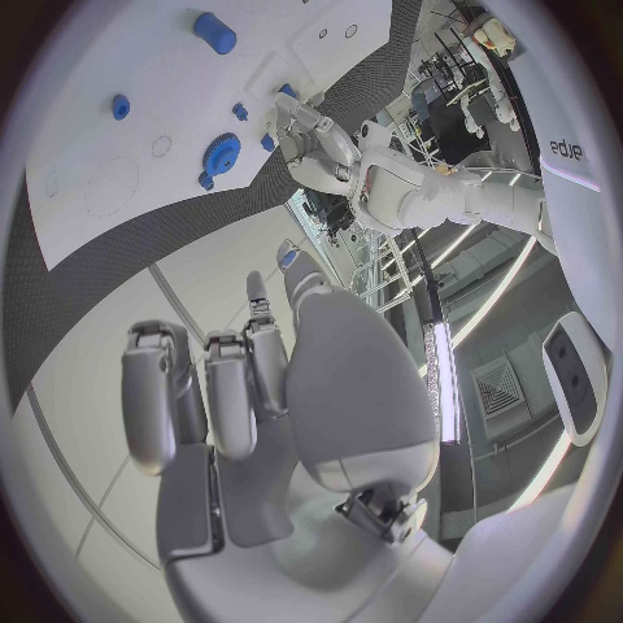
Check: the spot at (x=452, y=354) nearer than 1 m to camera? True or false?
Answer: True.
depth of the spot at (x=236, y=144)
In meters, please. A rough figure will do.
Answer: 0.20 m.
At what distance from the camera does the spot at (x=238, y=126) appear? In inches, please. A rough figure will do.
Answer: 7 in.
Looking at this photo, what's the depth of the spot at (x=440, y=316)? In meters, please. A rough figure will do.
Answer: 0.58 m.
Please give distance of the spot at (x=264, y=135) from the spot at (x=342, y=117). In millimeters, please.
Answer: 273 mm.
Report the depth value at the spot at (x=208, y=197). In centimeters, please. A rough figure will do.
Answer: 29 cm.
